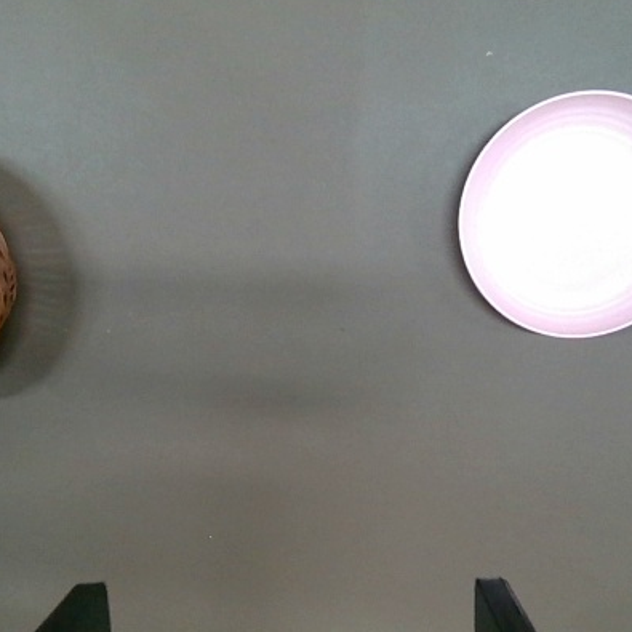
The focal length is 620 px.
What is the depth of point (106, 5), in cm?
53.1
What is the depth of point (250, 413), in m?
0.61
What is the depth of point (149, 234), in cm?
57.8
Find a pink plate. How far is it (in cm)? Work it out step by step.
Location: (583, 220)
Edge pixels: (584, 92), (584, 336)
Span in pixels = 336 - 92 = 244 px
Actual span ≈ 19.7 cm
Depth = focal length · actual span / span in pixels = 620 · 19.7 / 244 = 50.1 cm
